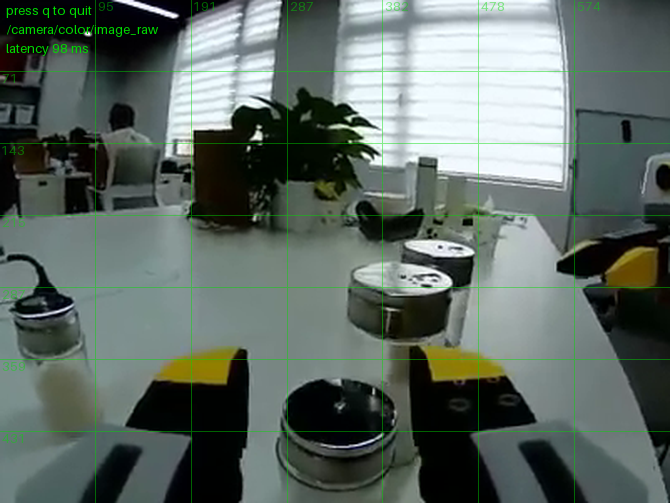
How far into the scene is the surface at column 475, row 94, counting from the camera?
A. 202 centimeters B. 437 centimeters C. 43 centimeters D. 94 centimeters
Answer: A. 202 centimeters
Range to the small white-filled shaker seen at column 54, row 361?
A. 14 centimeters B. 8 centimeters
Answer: A. 14 centimeters
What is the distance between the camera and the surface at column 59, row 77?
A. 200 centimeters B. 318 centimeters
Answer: B. 318 centimeters
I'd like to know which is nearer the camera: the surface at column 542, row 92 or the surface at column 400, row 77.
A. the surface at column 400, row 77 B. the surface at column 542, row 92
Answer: B. the surface at column 542, row 92
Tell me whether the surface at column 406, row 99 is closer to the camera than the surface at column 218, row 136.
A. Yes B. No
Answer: B. No
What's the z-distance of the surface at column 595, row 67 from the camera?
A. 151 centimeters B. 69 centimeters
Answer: A. 151 centimeters
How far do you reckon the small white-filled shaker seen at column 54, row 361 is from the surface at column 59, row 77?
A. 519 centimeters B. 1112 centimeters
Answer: A. 519 centimeters
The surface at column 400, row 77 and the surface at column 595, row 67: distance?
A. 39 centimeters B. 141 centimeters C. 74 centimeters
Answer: B. 141 centimeters
